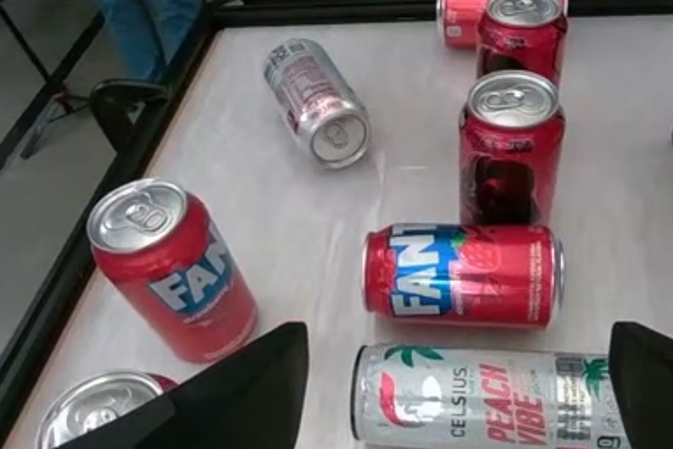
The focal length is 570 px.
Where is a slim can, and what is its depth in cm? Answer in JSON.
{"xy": [162, 255], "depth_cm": 29.7}
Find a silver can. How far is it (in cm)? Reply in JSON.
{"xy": [321, 106], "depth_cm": 45.2}
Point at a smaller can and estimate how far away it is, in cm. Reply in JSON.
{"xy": [114, 391], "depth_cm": 24.0}
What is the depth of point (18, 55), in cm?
227.7
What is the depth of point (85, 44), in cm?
225.7
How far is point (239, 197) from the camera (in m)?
0.48
